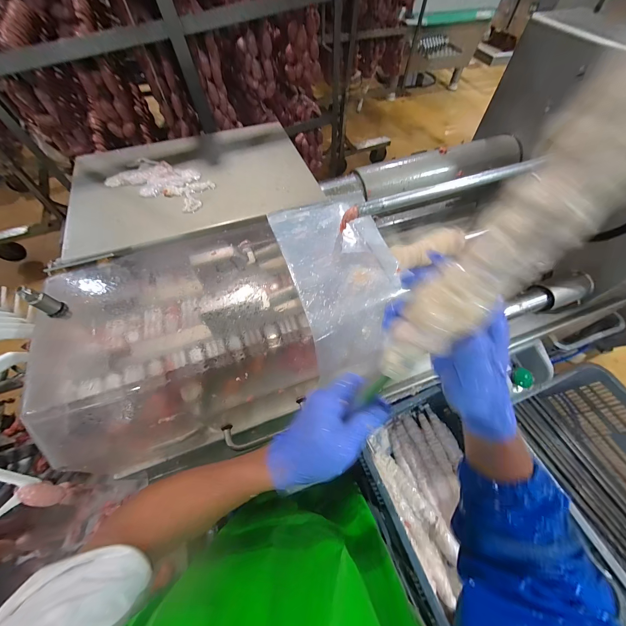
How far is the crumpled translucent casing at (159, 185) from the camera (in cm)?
55.7
